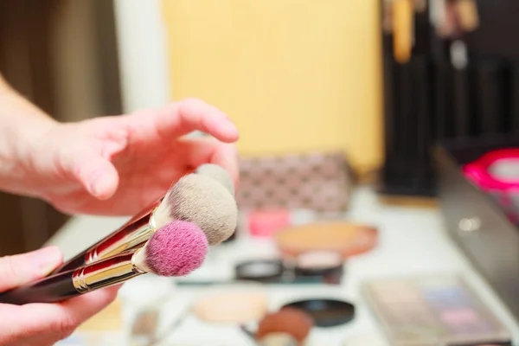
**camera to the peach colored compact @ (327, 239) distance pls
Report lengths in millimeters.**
Measured from the camera, the peach colored compact @ (327, 239) is 1076 millimeters away.

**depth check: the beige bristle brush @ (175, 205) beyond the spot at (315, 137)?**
no

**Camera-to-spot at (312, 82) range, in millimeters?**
Seen from the camera, the spot at (312, 82) lies at a depth of 1294 millimeters.

